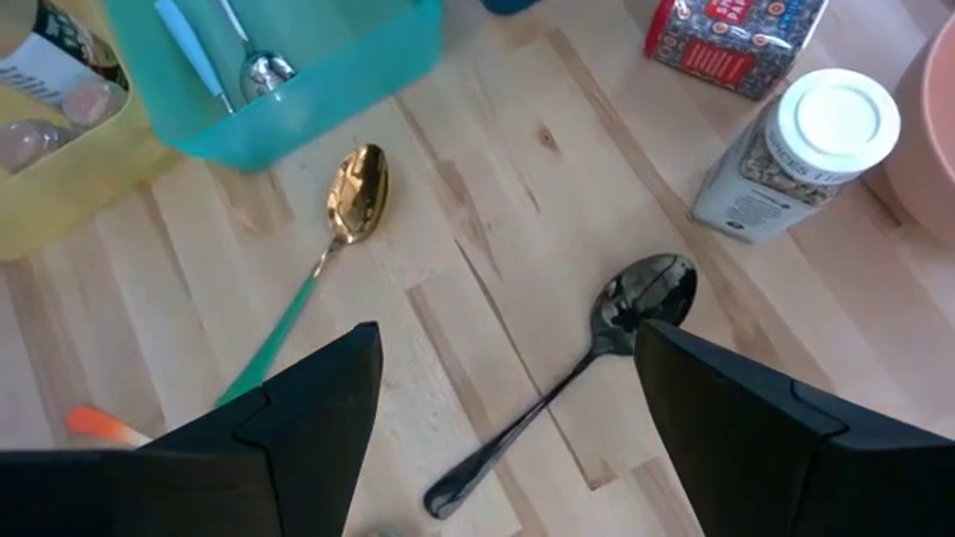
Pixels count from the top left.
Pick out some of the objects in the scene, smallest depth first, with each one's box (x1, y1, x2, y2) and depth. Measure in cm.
- spice jar: [694, 69, 900, 242]; 18.9 cm
- pink bowl: [885, 18, 955, 246]; 22.5 cm
- black spoon: [424, 254, 697, 521]; 26.4 cm
- teal plastic bin: [103, 0, 442, 172]; 27.7 cm
- spice jar: [0, 0, 128, 109]; 28.5 cm
- gold spoon: [216, 145, 389, 407]; 29.5 cm
- yellow plastic bin: [0, 0, 175, 261]; 31.0 cm
- orange handled utensil: [67, 406, 152, 448]; 31.7 cm
- silver spoon: [219, 0, 297, 101]; 34.5 cm
- blue handled utensil: [155, 0, 234, 115]; 35.6 cm

